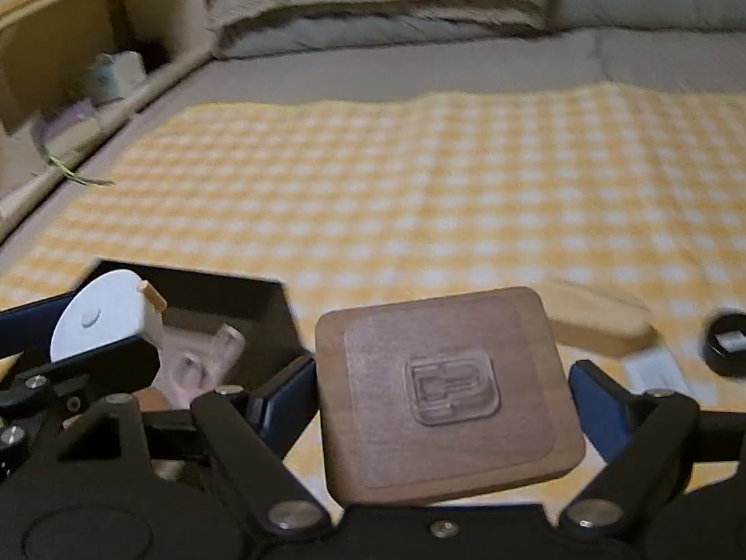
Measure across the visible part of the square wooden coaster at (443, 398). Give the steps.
Actual size ≈ 6.1 cm
Edges: (321, 414), (566, 382)
Apparent size = √((566 − 321)² + (414 − 382)²) = 247 px
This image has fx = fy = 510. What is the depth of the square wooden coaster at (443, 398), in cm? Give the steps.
Depth = focal length × actual size / apparent size = 510 × 6.1 / 247 = 12.6 cm
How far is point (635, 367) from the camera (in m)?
0.296
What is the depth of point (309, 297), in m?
0.424
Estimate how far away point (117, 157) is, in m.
0.677
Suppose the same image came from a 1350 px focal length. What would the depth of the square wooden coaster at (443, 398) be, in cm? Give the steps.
Depth = focal length × actual size / apparent size = 1350 × 6.1 / 247 = 33.3 cm
